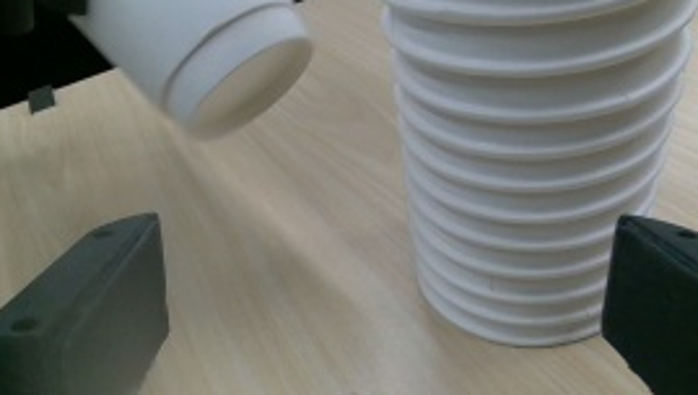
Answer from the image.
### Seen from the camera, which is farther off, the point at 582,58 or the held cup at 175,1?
The held cup at 175,1.

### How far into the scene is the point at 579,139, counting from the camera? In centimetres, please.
15.4 centimetres.

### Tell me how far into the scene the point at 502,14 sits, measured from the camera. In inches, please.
5.3 inches.

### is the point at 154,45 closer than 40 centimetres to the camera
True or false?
True.

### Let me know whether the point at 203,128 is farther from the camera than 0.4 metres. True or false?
False.

